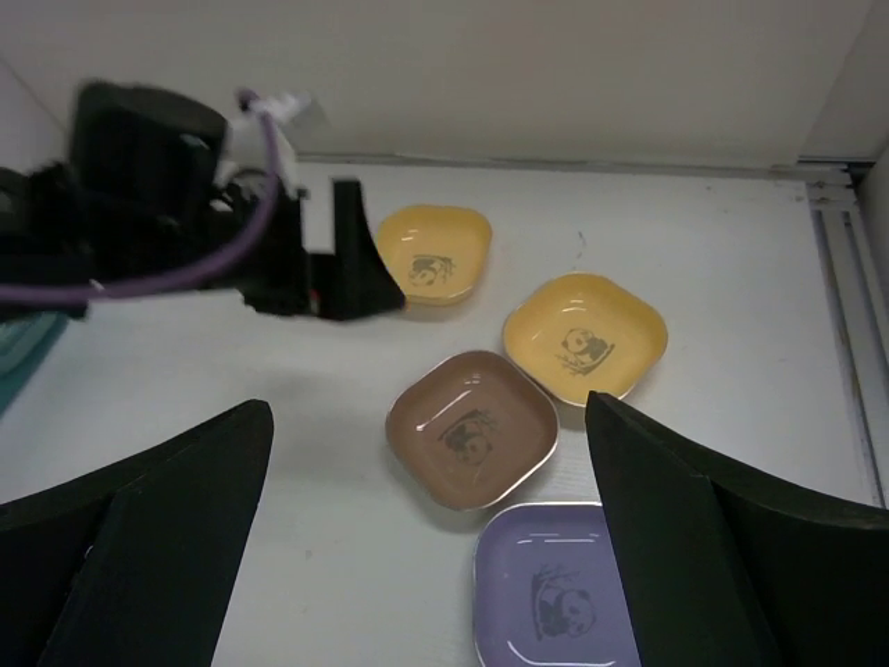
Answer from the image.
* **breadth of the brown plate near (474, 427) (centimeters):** 13.8
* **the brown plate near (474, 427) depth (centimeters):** 53.5
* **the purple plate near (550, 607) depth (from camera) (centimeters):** 43.6
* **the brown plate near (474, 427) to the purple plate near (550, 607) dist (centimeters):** 17.2
